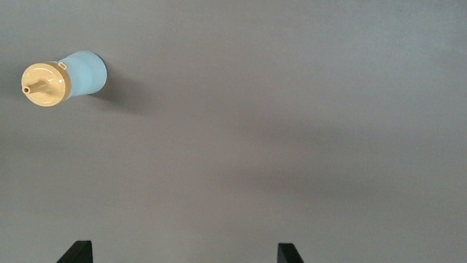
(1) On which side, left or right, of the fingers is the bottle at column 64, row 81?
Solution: left
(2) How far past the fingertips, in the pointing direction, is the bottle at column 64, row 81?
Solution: about 0.232 m
